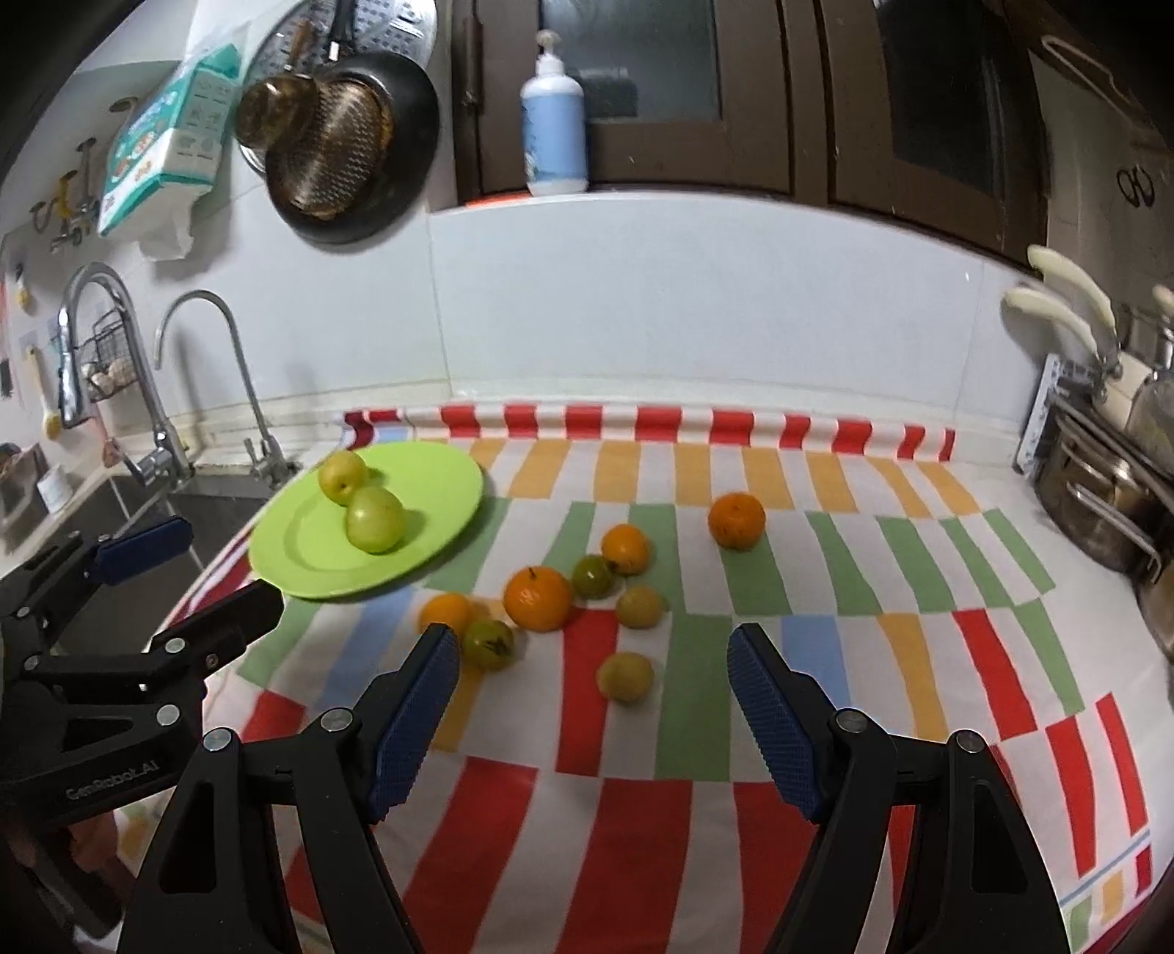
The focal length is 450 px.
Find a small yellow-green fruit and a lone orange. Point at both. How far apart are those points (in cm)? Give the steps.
Small yellow-green fruit: at (624, 676), depth ≈ 21.4 cm
Lone orange: at (736, 519), depth ≈ 30.2 cm
Gap across the image ≈ 11.2 cm
Depth gap = 30.2 − 21.4 = 8.8 cm
Distance = √(gap across the image² + depth gap²) = √(11.2² + 8.8²) = 14.2 cm
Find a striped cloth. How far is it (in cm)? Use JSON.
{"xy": [660, 807], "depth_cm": 17.1}
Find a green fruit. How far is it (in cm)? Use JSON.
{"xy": [489, 644], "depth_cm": 23.0}
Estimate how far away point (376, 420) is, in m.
0.479
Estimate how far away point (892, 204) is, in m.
0.336
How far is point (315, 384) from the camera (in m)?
0.489
